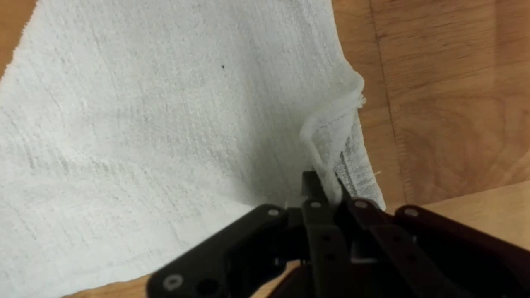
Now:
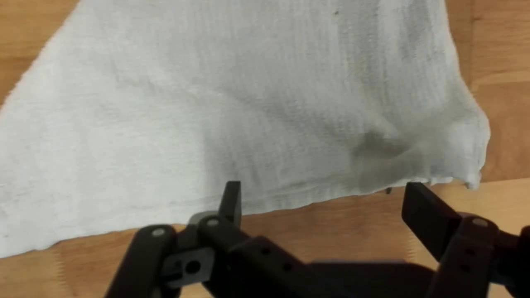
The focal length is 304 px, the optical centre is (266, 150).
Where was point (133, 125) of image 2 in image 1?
[60, 202]
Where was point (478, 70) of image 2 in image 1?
[393, 90]
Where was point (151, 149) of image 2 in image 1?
[82, 220]
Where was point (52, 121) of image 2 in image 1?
out of view
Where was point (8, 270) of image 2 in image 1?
out of view
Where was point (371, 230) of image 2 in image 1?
hidden
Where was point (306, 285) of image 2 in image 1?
on the gripper
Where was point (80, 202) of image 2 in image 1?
[33, 275]
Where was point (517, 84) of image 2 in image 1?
[443, 95]
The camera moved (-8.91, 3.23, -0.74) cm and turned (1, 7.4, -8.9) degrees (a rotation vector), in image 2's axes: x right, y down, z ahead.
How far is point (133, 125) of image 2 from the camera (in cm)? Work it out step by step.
In image 1: (60, 202)
Lens distortion: small
With the camera's turn undone = (60, 202) rotated by (-1, -7.4, 8.9) degrees = (-11, 174)
Shift in x = -11 - 133 = -144 px
Pixels from centre = -11 - 266 = -277 px
Depth = (focal length * move right - pixels from centre * move ahead) / shift = (304 * (-8.91) - (-277) * (-0.74)) / (-144) = (-2708.64 - 204.98) / (-144) = -2913.62 / (-144) = 20.2 cm
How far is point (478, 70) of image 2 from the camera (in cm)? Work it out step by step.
In image 1: (393, 90)
Lens distortion: small
With the camera's turn undone = (393, 90) rotated by (-1, -7.4, 8.9) degrees = (356, 114)
Shift in x = 356 - 478 = -122 px
Pixels from centre = 356 - 266 = 90 px
Depth = (focal length * move right - pixels from centre * move ahead) / shift = (304 * (-8.91) - 90 * (-0.74)) / (-122) = (-2708.64 - (-66.6)) / (-122) = -2642.04 / (-122) = 21.7 cm
